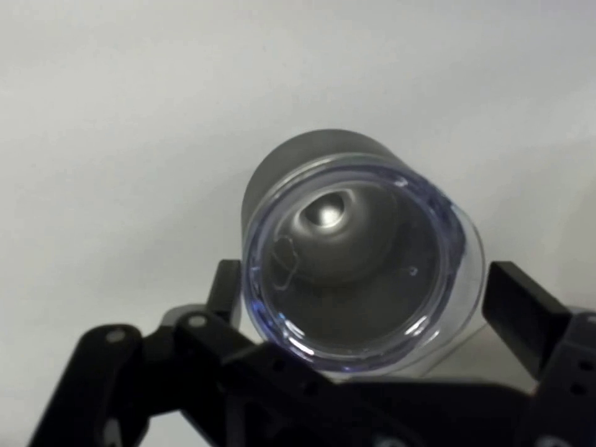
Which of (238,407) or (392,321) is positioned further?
(392,321)

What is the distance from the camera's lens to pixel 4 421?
29.3 cm

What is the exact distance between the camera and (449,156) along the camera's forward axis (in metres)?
0.27

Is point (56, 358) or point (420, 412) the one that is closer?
point (420, 412)

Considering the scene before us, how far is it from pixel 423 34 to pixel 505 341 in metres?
0.17

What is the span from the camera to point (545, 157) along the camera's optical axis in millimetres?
272

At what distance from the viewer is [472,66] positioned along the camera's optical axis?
0.844 feet

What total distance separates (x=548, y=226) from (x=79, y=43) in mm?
290

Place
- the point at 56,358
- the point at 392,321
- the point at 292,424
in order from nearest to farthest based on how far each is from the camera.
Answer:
the point at 292,424, the point at 392,321, the point at 56,358

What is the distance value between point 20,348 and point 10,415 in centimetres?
5.1

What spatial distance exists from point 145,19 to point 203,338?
0.20 meters

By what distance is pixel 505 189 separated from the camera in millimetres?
275

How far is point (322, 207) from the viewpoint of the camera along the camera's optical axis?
0.27 metres

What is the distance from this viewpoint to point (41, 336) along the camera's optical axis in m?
0.28

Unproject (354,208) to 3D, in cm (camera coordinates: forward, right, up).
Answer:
(26.7, 3.3, 0.9)

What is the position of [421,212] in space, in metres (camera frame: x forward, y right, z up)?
(0.166, 0.044, 0.004)

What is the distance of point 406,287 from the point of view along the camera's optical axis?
184mm

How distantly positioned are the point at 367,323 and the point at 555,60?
191 mm

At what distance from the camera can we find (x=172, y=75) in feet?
0.81

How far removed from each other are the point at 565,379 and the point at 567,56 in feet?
0.75

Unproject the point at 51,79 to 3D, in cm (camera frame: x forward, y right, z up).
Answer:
(24.5, -13.6, 8.0)

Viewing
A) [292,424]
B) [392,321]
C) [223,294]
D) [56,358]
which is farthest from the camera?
[56,358]

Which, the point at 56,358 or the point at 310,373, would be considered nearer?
the point at 310,373
